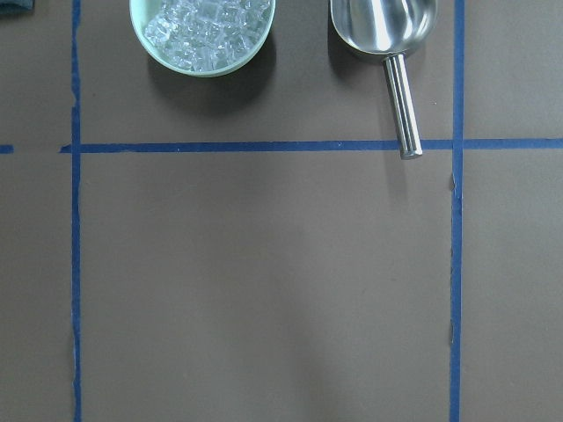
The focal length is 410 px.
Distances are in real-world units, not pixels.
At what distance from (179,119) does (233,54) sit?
93 mm

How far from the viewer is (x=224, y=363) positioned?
0.43 m

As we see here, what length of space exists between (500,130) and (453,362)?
0.24 metres

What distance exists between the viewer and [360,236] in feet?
1.37

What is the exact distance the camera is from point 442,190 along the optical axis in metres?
0.41

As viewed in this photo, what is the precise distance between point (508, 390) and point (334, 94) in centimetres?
34.9

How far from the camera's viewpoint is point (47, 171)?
0.44 metres

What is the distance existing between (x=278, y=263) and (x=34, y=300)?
272mm

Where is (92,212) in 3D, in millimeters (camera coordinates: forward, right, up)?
(438, -205, -3)

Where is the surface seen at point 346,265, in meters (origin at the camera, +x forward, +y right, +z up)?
(0.420, 0.066, -0.058)

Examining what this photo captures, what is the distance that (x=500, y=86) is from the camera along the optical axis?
1.330 feet

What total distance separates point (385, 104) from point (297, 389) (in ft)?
1.01

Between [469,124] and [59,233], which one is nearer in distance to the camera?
[469,124]

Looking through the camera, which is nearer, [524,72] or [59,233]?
[524,72]

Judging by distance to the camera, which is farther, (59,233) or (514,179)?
(59,233)

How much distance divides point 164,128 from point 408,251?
28.5 centimetres

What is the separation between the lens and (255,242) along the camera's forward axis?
426 mm

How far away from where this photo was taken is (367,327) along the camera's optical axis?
1.376 ft

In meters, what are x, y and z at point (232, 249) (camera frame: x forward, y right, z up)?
(0.428, -0.053, -0.042)

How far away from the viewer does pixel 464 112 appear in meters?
0.41

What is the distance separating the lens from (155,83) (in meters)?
0.43
